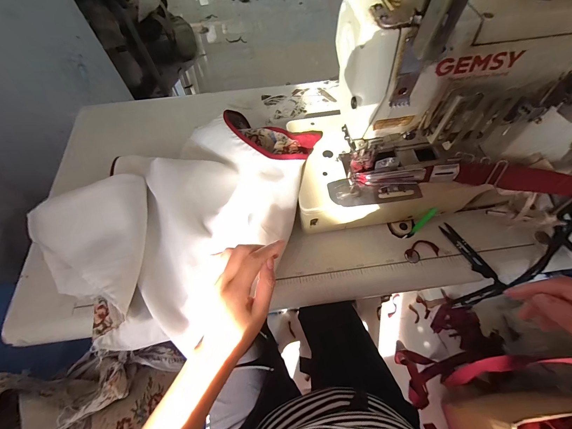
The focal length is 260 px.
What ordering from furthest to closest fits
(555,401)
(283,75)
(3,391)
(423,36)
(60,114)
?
(283,75)
(60,114)
(555,401)
(3,391)
(423,36)

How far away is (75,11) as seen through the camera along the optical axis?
39.52 inches

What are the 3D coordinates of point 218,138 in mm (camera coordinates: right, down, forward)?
(-115, -130, 438)

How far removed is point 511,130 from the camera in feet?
1.142

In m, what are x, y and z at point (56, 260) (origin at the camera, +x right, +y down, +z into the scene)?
(-0.363, 0.073, 0.405)

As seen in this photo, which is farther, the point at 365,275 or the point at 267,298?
the point at 365,275

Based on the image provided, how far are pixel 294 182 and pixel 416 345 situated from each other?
0.979m

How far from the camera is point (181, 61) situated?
6.314ft

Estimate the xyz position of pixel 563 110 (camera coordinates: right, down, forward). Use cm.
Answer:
(27.1, -10.2, 25.0)

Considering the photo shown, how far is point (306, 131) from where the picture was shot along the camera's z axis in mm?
442

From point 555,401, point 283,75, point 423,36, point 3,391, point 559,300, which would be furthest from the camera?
point 283,75

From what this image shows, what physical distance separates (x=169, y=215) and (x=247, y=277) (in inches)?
8.24

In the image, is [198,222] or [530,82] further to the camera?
[198,222]

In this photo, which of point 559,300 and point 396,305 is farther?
point 396,305

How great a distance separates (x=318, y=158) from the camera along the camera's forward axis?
1.358 ft

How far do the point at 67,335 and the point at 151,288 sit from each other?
18.3cm

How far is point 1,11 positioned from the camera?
0.759m

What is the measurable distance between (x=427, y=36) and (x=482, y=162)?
23.7 centimetres

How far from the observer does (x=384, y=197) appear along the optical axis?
377 millimetres

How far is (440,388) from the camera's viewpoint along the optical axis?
0.922 metres

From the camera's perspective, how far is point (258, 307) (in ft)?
0.891

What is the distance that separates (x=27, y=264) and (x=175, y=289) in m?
0.276

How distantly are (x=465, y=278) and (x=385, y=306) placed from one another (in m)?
0.725
